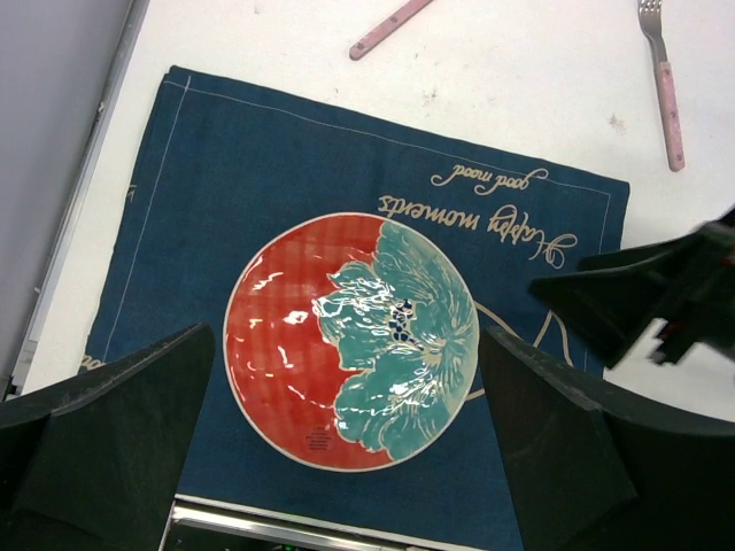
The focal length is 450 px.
fingertip plane to the cloth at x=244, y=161 (centimeters) ... 26.4
lateral move to align with the cloth (centimeters; use signs: + is left) ... 10.5
the plate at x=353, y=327 ahead of fingertips along the gripper's pointing direction (centimeters) ... 13.8
